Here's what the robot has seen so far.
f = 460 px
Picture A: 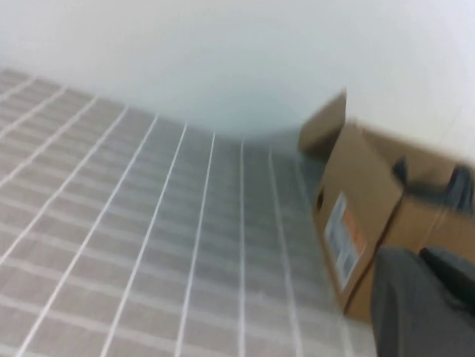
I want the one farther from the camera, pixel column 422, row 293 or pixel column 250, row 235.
Pixel column 250, row 235 is further.
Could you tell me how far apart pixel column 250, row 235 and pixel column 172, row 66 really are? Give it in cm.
I'd say 34.3 cm.
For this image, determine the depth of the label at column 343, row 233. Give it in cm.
Roughly 48.6 cm from the viewpoint.
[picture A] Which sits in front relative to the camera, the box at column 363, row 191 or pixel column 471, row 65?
That would be the box at column 363, row 191.
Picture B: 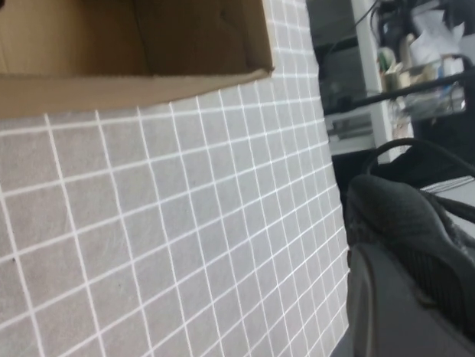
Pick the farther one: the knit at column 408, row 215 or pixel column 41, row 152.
Pixel column 41, row 152 sits farther back.
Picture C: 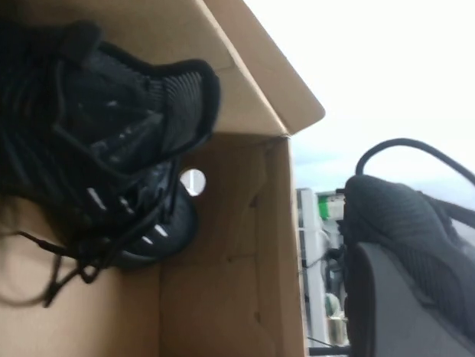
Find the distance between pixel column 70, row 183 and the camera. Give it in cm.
21.7 cm.
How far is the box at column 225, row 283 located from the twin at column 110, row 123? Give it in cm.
Looks like 20.1 cm.
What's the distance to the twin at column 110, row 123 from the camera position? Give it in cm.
Maybe 23.5 cm.
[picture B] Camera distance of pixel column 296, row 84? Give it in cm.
The depth is 74.5 cm.
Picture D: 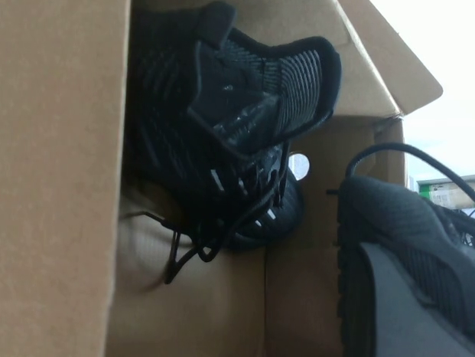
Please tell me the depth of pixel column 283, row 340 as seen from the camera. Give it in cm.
Around 39.1 cm.
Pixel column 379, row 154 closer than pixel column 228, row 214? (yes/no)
no
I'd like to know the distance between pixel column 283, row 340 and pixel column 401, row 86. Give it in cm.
Roughly 24.0 cm in a straight line.
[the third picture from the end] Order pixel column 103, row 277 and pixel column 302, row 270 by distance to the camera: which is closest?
Pixel column 103, row 277 is closer to the camera.
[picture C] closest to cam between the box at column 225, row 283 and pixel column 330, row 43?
The nearer one is the box at column 225, row 283.
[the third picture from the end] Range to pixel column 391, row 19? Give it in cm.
Roughly 145.2 cm from the viewpoint.
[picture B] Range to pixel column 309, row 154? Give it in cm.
The depth is 75.1 cm.
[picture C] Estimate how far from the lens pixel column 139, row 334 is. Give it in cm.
Looks like 37.0 cm.
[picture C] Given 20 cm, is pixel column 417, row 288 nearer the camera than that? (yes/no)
yes
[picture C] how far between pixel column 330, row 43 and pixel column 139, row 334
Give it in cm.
Around 51.7 cm.
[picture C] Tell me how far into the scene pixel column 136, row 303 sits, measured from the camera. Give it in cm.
About 37.3 cm.
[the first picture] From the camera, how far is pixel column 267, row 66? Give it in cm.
Pixel column 267, row 66 sits about 73.8 cm away.
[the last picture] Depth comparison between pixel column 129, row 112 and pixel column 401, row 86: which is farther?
Farther: pixel column 401, row 86
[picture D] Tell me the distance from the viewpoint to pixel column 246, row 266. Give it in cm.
The depth is 38.6 cm.
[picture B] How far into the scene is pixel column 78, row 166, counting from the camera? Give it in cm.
Close to 35.9 cm.
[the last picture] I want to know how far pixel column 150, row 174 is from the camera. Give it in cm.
That's 22.4 cm.
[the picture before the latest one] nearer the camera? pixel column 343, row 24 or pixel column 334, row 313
Pixel column 343, row 24, by the look of it.
